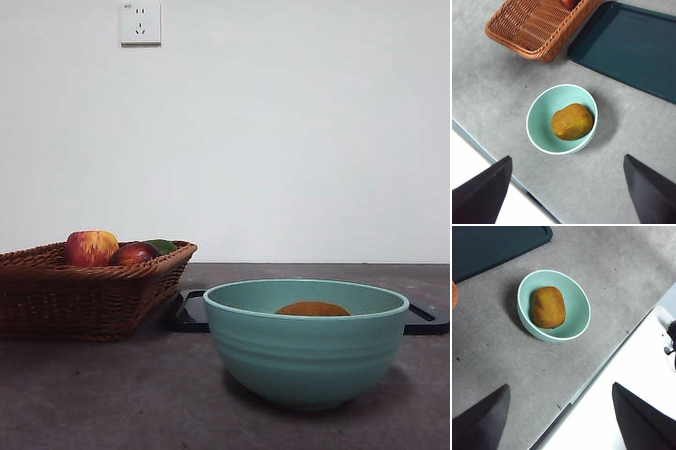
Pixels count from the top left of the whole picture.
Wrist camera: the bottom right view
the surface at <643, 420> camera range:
84 millimeters
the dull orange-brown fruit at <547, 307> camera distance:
324 millimeters
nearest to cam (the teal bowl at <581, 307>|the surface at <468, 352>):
the surface at <468, 352>
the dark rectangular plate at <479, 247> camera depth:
356 millimeters
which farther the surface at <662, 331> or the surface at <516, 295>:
the surface at <662, 331>
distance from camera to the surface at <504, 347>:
317 millimeters
